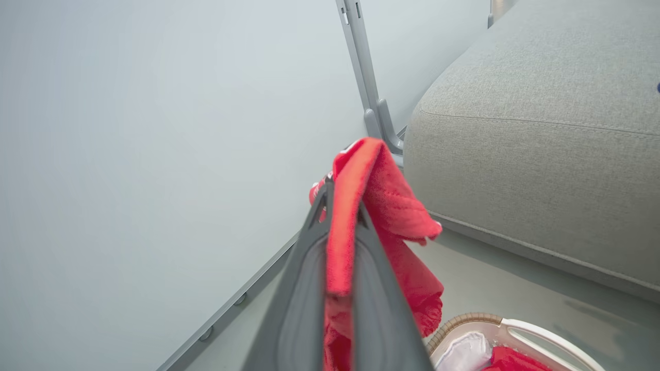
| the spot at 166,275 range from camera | 45.9 centimetres. |
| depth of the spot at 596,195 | 30.8 centimetres. |
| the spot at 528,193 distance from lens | 36.8 centimetres. |
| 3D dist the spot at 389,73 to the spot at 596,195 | 61.7 centimetres. |
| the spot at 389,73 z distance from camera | 79.1 centimetres. |
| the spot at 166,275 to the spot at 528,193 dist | 63.4 centimetres. |
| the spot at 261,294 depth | 65.2 centimetres. |
